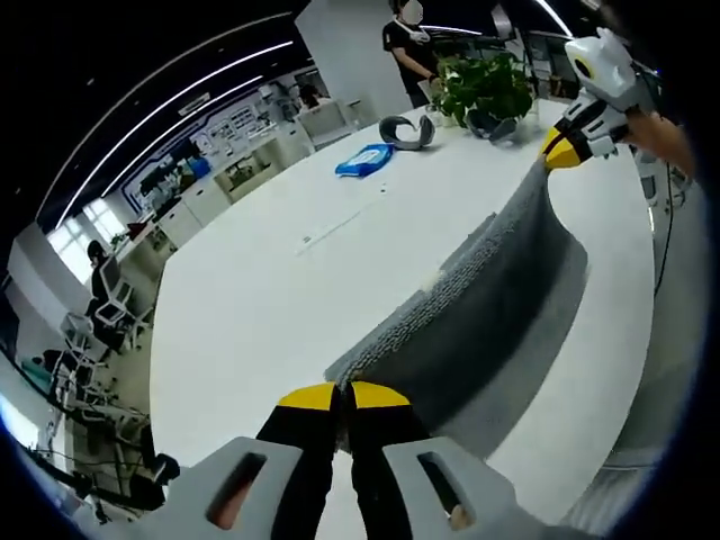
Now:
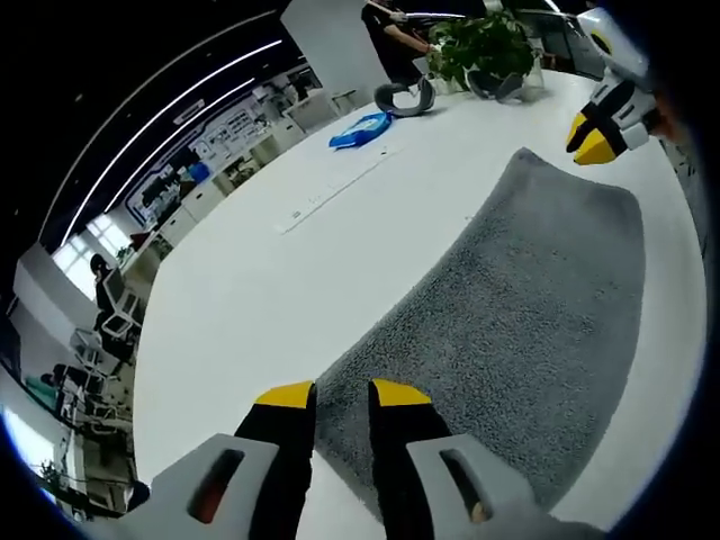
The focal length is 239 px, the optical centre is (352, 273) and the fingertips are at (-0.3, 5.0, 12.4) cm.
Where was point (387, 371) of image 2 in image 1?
[377, 374]
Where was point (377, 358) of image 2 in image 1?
[369, 362]
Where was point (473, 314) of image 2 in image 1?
[453, 328]
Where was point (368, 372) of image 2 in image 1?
[359, 375]
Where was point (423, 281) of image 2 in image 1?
[412, 299]
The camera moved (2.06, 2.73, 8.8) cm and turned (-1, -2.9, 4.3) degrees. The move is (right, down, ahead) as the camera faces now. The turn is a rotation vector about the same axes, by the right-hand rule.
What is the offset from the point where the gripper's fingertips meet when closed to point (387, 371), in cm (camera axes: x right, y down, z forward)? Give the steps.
Same point in image 1: (377, 374)
Lens distortion: too large to triangulate
Estimated depth: about 14.9 cm
Right of the camera: about 2.3 cm
Down from the camera: about 6.6 cm
Offset = (right, down, depth) - fingertips = (2.3, 6.6, 14.9) - (-0.3, 5.0, 12.4) = (2.6, 1.6, 2.5) cm
Between the fingers? no
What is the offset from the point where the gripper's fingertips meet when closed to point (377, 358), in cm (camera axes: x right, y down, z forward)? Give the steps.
Same point in image 1: (369, 362)
Lens distortion: too large to triangulate
Estimated depth: about 16.3 cm
Right of the camera: about 1.8 cm
Down from the camera: about 6.1 cm
Offset = (right, down, depth) - fingertips = (1.8, 6.1, 16.3) - (-0.3, 5.0, 12.4) = (2.1, 1.1, 3.9) cm
Between the fingers? no
